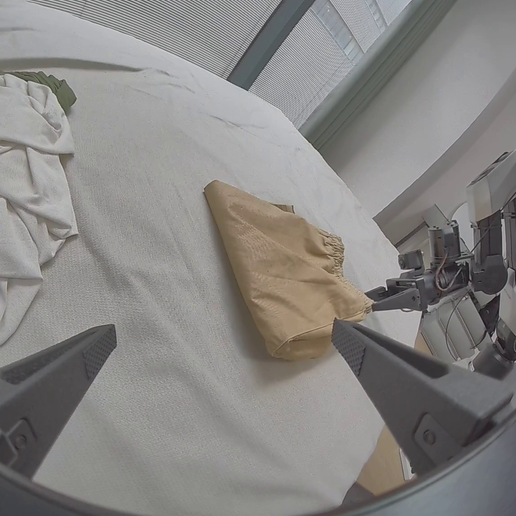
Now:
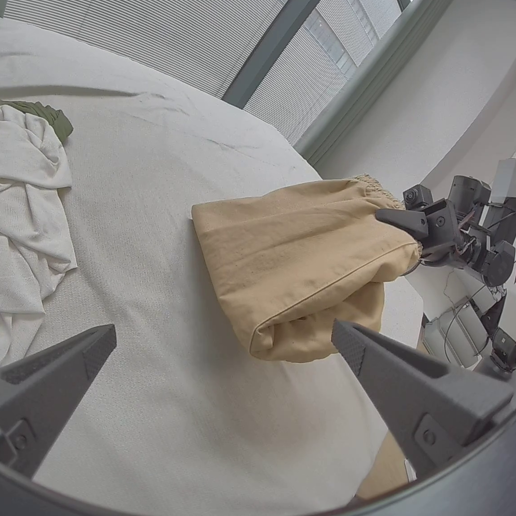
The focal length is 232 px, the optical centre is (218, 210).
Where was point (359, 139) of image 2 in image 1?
[365, 125]
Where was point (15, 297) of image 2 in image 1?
[11, 260]
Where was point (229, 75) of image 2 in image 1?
[234, 56]
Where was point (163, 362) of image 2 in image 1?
[165, 333]
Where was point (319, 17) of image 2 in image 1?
[326, 1]
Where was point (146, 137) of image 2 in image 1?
[150, 110]
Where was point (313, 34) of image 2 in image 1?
[320, 19]
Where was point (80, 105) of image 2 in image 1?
[84, 77]
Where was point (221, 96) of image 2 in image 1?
[226, 77]
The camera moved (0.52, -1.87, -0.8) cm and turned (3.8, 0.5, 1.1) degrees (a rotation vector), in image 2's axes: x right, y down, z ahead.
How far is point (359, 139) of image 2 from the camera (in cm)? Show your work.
Match in image 1: (365, 125)
Lens distortion: too large to triangulate
Depth by eye: about 179.8 cm
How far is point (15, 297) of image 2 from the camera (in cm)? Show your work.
Match in image 1: (11, 260)
Lens distortion: too large to triangulate
Depth by eye: about 13.6 cm
